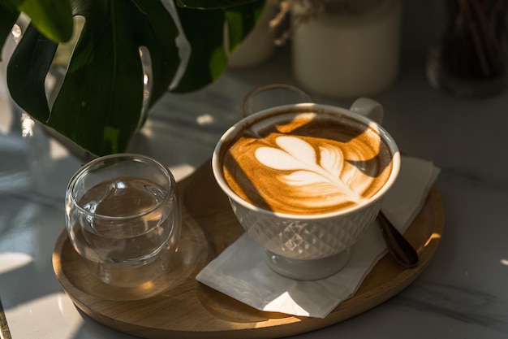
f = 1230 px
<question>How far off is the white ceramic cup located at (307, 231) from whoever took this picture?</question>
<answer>I'd say 25.8 inches.</answer>
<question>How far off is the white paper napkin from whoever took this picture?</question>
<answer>I'd say 27.2 inches.</answer>
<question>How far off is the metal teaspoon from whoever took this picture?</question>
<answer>I'd say 28.0 inches.</answer>
